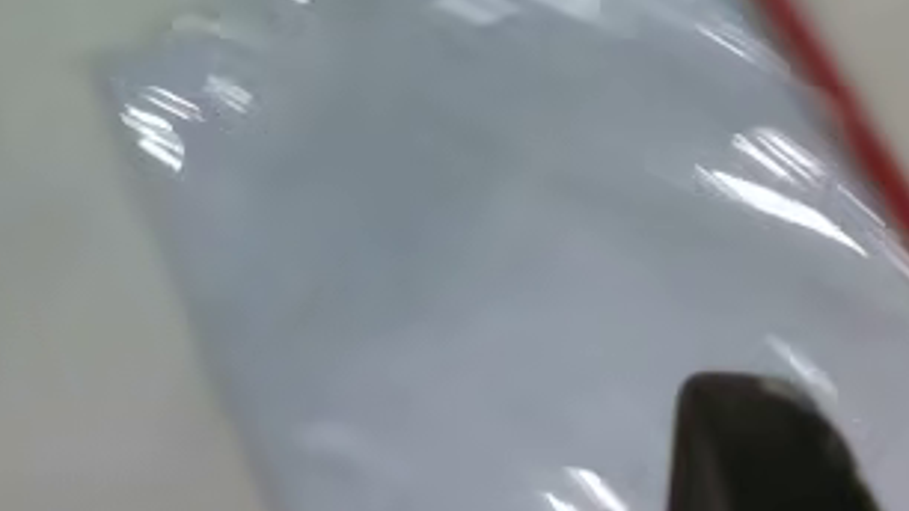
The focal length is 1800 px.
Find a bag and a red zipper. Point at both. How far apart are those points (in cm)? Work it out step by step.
Bag: pixel (551, 170), depth: about 62.8 cm
Red zipper: pixel (815, 63), depth: about 62.4 cm
Difference across the image: about 9.7 cm
Depth difference = 62.8 - 62.4 = 0.4 cm
Straight-line distance = sqrt(difference across the image^2 + depth difference^2) = sqrt(9.7^2 + 0.4^2) = 9.7 cm
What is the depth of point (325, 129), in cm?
64.9
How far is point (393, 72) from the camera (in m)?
0.653
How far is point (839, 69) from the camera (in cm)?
62.5
